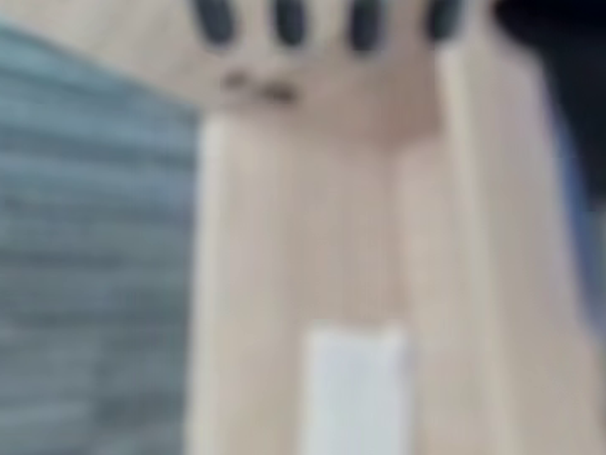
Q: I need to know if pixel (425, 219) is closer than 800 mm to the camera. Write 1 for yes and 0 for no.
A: 1
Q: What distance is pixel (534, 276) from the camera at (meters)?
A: 0.286 m
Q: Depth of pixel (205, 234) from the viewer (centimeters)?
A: 55.4 cm
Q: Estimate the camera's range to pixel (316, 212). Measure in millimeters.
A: 557 mm
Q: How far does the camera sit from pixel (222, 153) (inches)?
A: 22.1 in
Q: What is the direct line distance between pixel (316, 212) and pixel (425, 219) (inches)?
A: 5.3 in
